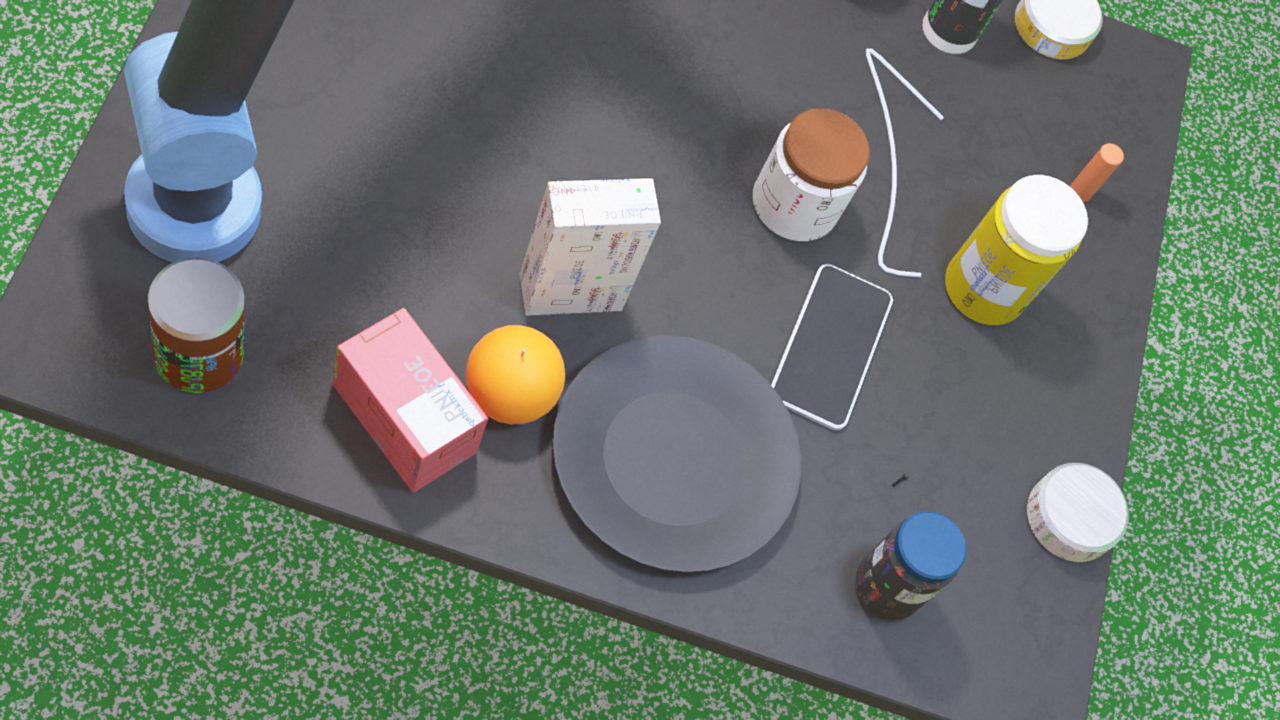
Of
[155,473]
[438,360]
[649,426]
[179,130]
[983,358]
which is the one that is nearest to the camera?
[179,130]

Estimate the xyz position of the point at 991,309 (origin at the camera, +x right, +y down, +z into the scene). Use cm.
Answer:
(32.6, -4.7, 164.1)

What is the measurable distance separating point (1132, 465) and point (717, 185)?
113.3cm

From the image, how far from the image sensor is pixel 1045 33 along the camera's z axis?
179.9 centimetres

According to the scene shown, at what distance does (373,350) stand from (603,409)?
216mm

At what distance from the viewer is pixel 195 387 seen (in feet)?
4.812

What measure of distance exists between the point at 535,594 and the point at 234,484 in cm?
86.4

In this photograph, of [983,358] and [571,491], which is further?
[983,358]

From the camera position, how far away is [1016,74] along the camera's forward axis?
5.938ft

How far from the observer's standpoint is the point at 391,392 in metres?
1.434

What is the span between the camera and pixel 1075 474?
1.583 metres

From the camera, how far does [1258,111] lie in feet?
9.493

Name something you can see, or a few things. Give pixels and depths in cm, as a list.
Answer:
- plate (677, 453): 154.5 cm

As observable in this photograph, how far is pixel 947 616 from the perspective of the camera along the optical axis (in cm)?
153.7

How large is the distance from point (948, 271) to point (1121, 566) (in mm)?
972

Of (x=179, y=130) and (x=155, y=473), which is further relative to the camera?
(x=155, y=473)

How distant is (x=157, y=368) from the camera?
1.474 m

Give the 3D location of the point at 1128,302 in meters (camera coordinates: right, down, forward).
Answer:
(0.475, -0.056, 1.718)
